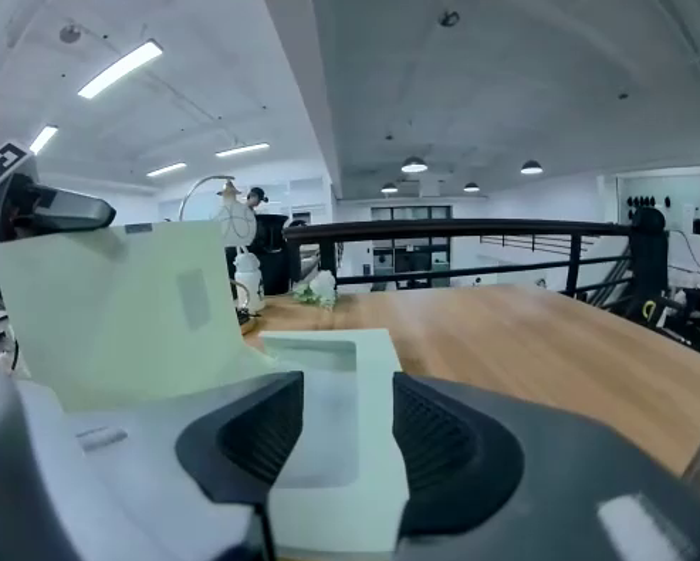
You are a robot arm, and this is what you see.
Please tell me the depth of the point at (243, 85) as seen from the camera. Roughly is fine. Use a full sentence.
The range from the camera to the point at (243, 85) is 9 feet.

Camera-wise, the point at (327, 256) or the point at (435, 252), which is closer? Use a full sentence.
Of the two, the point at (327, 256) and the point at (435, 252), the one nearest the camera is the point at (327, 256).

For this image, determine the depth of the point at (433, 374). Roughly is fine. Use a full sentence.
The estimated depth of the point at (433, 374) from the camera is 1 foot.

